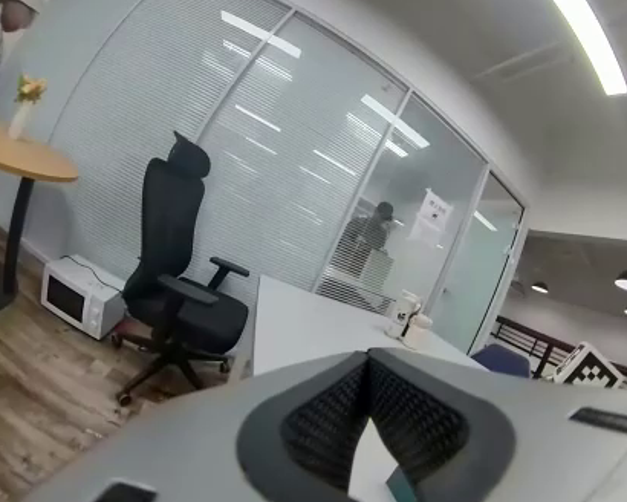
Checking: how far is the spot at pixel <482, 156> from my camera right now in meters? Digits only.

1.69

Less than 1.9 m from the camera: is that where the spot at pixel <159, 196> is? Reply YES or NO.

YES

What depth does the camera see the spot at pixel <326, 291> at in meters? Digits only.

1.60

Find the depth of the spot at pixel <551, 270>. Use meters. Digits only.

3.26

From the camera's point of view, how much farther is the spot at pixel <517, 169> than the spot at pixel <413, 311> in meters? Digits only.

1.02

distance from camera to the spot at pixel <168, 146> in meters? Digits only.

1.23

